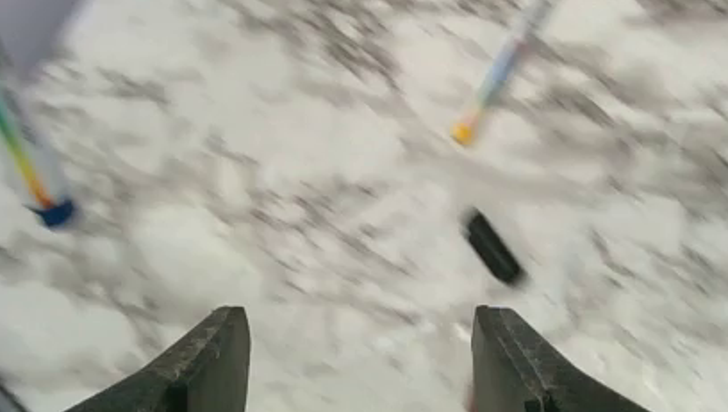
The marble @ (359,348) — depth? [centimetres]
About 39 centimetres.
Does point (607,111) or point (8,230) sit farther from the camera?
Point (8,230).
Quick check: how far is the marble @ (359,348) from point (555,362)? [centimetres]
About 29 centimetres.
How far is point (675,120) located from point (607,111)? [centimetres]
About 3 centimetres.
